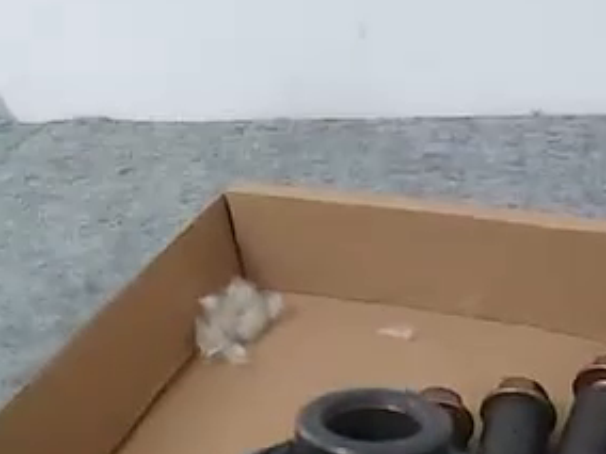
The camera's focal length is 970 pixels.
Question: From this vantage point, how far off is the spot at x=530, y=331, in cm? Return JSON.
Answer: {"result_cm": 31.3}

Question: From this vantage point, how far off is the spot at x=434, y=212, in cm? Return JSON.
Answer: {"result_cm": 30.9}

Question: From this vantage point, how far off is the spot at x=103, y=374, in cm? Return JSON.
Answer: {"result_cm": 29.8}

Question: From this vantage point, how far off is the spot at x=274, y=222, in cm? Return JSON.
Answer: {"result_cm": 34.4}

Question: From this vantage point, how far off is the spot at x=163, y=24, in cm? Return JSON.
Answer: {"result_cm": 49.3}

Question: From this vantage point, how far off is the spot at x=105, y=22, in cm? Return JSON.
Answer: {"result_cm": 50.3}

